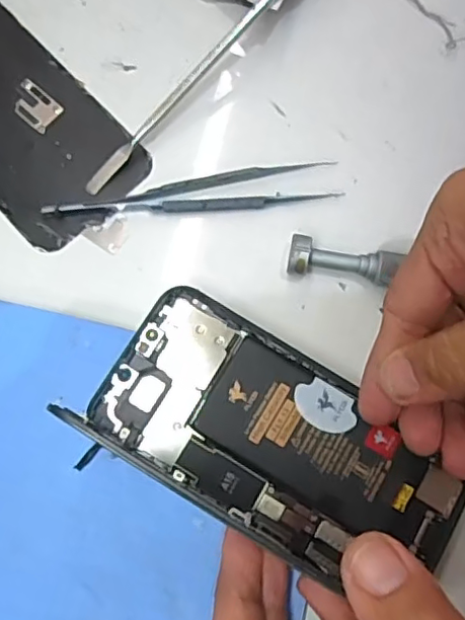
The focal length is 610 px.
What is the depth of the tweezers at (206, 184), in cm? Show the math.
Opposite edges: (45, 215), (325, 162)
Physical span across the view ≈ 13.1 cm
Span in pixels = √((325 − 45)² + (215 − 162)²) = 285 px
Depth = focal length × physical span / span in pixels = 610 × 13.1 / 285 = 28.0 cm
